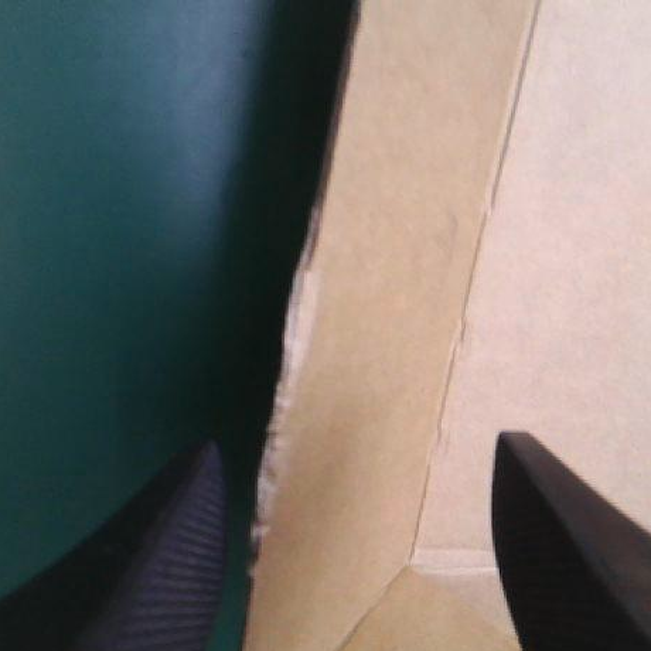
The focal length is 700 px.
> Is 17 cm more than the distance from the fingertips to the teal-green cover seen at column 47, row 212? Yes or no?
yes
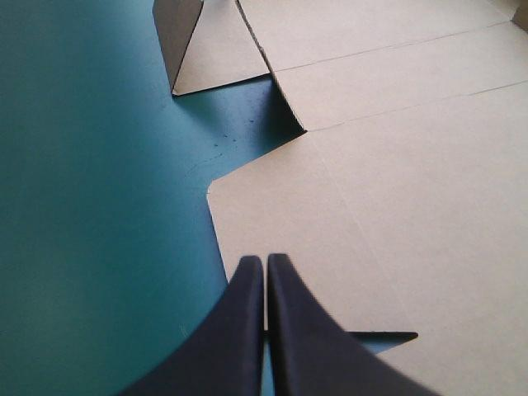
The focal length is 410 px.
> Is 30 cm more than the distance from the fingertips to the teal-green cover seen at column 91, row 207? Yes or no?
yes
